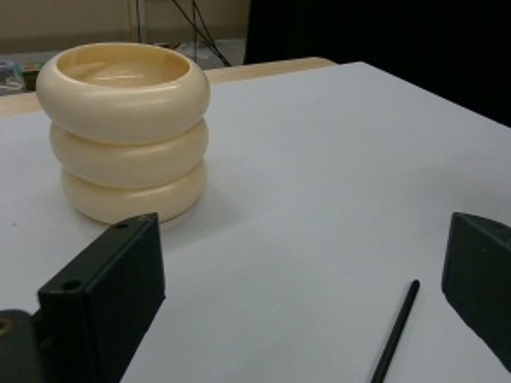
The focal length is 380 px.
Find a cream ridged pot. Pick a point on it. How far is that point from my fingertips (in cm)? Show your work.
Where the fingertips would meet: pixel (306, 232), depth ≈ 11.4 cm
Cream ridged pot: pixel (123, 92), depth ≈ 20.3 cm
Ahead = object depth - fingertip depth = 20.3 - 11.4 = 8.9 cm
Right of the fingertips ≈ -9.2 cm
Down from the fingertips ≈ -7.0 cm
Straight-line distance = sqrt(ahead^2 + right^2 + down^2) = sqrt(8.9^2 + (-9.2)^2 + (-7.0)^2) = 14.6 cm
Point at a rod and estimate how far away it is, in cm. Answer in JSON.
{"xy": [380, 375], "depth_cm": 19.7}
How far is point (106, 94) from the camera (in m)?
0.200
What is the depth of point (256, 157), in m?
0.356
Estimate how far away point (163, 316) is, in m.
0.208
